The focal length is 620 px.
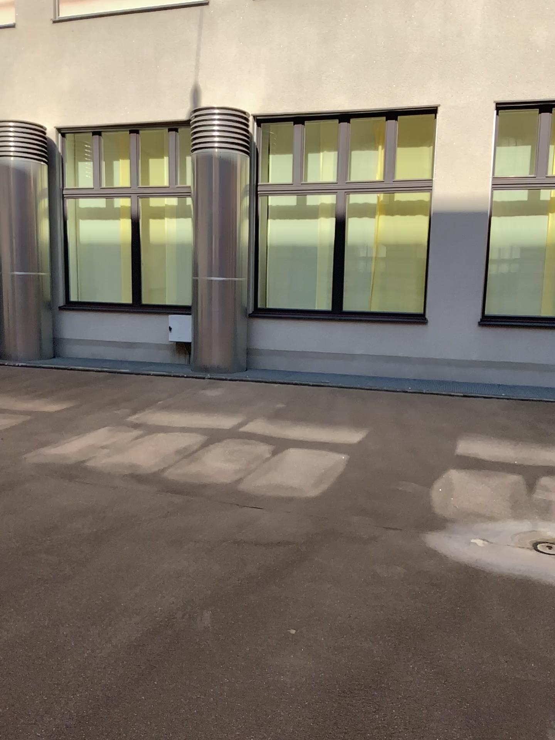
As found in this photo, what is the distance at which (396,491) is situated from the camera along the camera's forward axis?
4332 mm

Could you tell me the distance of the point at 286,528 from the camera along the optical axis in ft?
12.0

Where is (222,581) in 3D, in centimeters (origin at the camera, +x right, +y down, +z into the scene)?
(-27, 103, 299)

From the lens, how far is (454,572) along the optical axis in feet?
10.5

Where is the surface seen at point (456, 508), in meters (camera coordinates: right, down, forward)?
(1.17, 0.92, 4.05)

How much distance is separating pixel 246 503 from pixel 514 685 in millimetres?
2089

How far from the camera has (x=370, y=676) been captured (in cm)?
230

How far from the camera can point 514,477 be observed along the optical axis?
15.0 feet

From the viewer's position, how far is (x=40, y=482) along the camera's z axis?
4262mm

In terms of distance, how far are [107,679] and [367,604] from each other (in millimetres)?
1189

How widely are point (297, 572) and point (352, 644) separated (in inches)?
26.1

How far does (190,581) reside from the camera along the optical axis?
2.98 metres

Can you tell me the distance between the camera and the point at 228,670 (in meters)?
2.31

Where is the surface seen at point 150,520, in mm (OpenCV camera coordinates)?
(-765, 909, 3693)

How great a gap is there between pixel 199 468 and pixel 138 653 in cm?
232

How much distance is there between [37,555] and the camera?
3191mm
